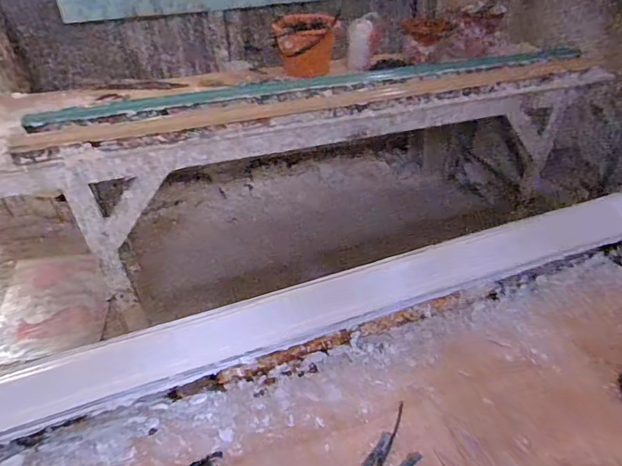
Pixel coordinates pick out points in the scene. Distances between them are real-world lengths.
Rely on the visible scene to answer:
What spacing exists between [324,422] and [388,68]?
173.5 cm

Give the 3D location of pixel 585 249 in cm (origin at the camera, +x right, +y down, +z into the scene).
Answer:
(59.7, 3.7, 97.7)

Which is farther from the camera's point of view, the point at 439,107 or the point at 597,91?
the point at 597,91

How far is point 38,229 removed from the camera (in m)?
2.25

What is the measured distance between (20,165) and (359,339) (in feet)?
3.53

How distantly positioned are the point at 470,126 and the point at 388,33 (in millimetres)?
659

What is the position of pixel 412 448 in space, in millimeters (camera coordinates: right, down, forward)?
(151, 321, 664)

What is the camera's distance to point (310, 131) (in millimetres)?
1600

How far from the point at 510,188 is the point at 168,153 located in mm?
1709

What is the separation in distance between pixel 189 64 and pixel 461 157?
4.852 feet

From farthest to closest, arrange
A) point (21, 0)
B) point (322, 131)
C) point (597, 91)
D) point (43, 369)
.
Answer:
point (597, 91) → point (21, 0) → point (322, 131) → point (43, 369)

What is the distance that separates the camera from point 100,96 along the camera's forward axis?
1.70 m

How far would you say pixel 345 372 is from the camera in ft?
2.53

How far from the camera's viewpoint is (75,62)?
2061 millimetres

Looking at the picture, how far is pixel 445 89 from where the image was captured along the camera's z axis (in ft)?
5.66

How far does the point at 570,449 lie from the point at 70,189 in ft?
4.57

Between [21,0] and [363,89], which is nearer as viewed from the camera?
[363,89]

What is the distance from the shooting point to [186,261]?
7.443 ft

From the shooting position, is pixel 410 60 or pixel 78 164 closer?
pixel 78 164

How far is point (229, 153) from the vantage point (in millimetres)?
1507

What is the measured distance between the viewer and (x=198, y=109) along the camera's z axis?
1511mm

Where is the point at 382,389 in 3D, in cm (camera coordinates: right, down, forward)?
(11.9, 25.9, 74.3)

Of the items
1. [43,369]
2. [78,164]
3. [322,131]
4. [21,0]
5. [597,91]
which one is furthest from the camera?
[597,91]
